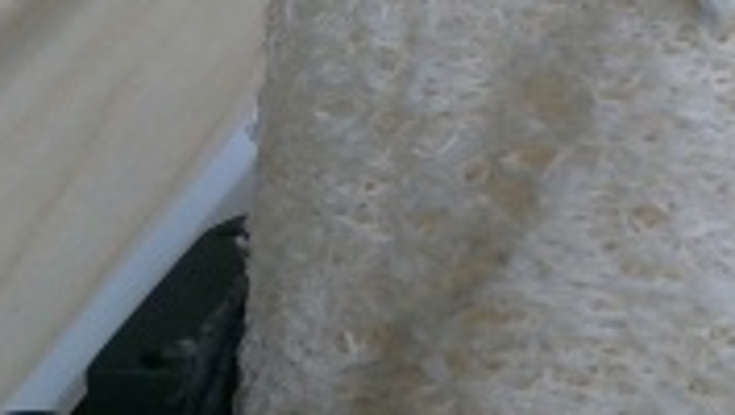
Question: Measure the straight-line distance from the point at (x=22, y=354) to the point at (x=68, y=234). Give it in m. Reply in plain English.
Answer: Around 0.023 meters, point to point.

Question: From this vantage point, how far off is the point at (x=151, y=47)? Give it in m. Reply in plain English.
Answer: Approximately 0.189 meters.

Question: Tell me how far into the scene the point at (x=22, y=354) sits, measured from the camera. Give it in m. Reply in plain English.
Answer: Approximately 0.164 meters.

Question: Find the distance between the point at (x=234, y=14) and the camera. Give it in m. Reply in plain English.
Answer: It's 0.191 meters away.

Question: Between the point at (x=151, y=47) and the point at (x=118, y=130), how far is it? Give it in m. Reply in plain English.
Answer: Best guess: 0.019 meters.

